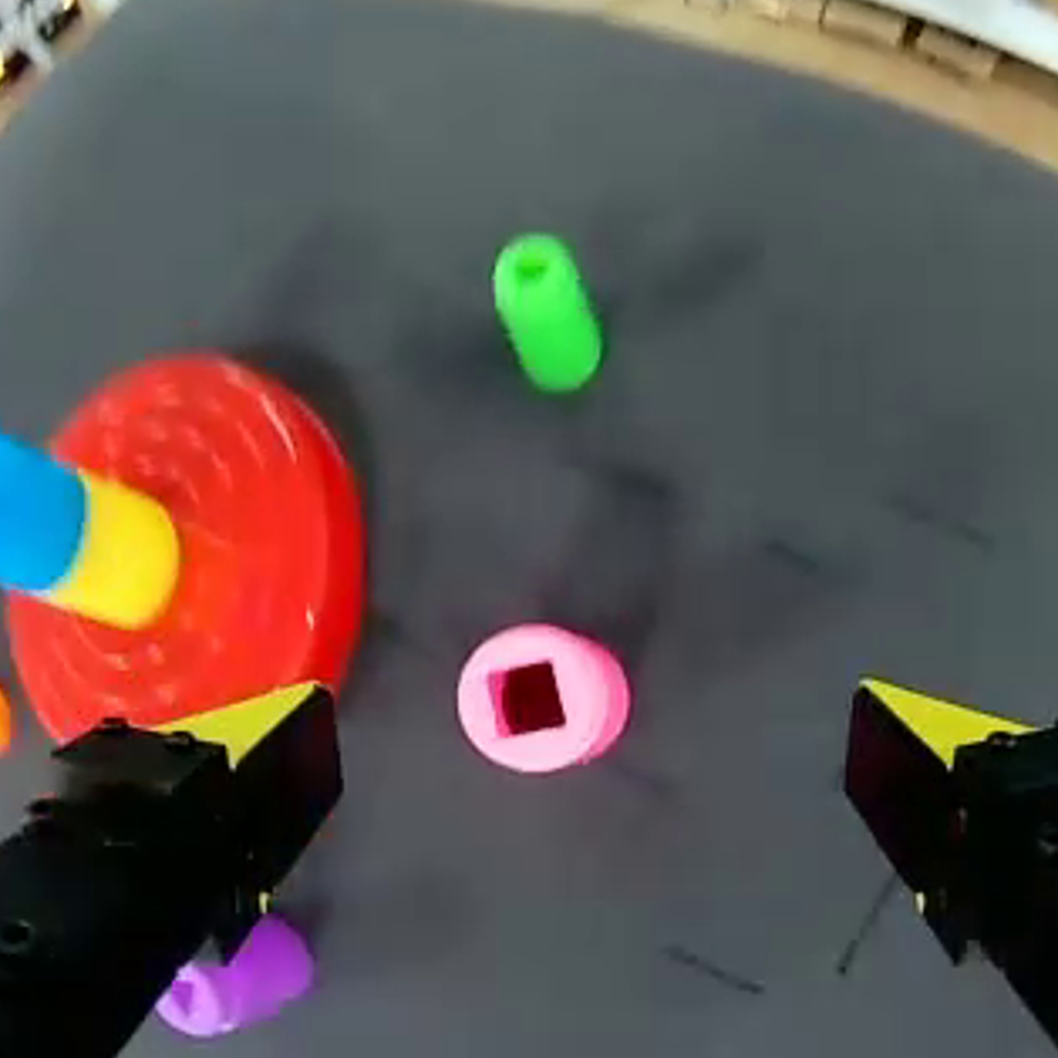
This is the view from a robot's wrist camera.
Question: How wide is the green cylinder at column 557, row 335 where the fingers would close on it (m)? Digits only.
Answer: 0.026

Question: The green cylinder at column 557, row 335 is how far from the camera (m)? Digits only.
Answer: 0.220

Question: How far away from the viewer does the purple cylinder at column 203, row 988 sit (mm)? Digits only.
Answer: 132

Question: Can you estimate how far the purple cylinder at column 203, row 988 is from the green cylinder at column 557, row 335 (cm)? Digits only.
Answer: 23.1

